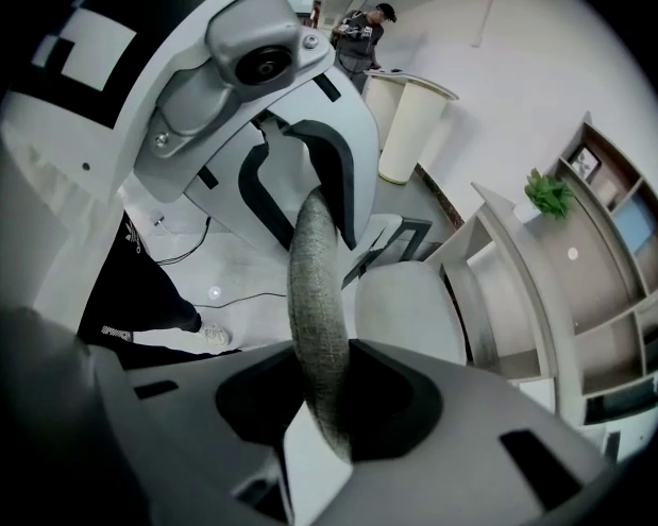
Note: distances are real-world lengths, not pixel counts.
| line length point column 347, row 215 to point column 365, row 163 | 0.031 meters |
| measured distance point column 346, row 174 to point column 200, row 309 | 1.007 meters |
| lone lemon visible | no |
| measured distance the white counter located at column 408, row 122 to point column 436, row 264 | 0.921 meters |
